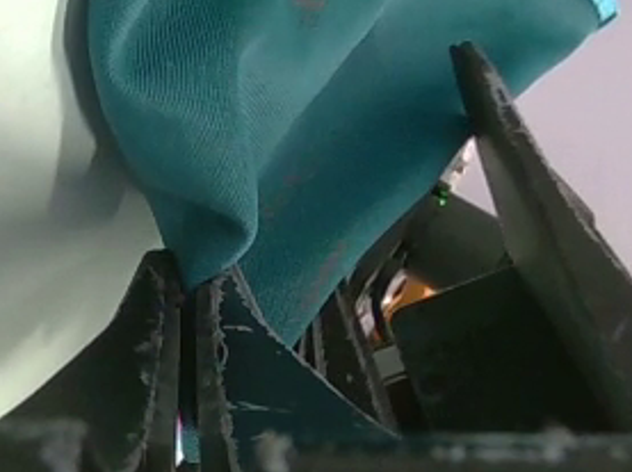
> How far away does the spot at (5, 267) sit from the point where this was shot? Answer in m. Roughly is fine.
0.12 m
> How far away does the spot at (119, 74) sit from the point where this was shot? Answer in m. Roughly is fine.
0.11 m
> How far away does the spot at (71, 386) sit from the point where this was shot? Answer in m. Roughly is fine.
0.09 m
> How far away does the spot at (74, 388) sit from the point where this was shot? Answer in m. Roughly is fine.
0.09 m
